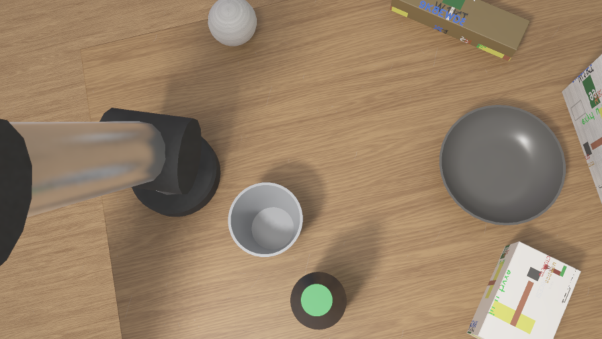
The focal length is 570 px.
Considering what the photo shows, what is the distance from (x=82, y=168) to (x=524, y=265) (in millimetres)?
498

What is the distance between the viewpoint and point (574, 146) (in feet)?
2.479

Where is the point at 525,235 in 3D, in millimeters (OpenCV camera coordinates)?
(287, 85, 733)

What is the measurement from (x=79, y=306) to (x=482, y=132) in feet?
3.922

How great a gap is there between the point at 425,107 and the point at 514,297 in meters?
0.271

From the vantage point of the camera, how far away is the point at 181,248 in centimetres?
75.6

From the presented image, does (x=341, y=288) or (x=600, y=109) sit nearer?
(x=341, y=288)

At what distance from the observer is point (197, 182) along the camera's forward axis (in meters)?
0.739

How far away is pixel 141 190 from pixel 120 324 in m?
0.174

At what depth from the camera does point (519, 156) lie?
753 mm

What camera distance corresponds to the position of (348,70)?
31.45 inches

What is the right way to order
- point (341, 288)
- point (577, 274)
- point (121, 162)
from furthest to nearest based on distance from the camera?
point (577, 274), point (341, 288), point (121, 162)

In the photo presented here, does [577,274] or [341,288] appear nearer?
[341,288]

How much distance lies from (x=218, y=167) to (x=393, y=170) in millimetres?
233

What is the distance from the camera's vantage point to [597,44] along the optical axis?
786 millimetres

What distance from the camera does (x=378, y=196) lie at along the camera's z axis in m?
0.756

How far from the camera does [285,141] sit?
781 mm

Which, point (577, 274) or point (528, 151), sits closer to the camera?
point (577, 274)

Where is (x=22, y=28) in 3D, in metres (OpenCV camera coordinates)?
(-0.834, -0.422, 1.717)

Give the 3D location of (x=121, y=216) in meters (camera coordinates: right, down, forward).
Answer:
(-0.242, 0.063, 0.770)

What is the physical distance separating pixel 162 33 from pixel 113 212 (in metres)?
0.266

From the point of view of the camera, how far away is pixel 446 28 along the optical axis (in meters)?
0.788

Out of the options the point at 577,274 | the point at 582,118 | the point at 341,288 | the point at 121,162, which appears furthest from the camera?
the point at 582,118
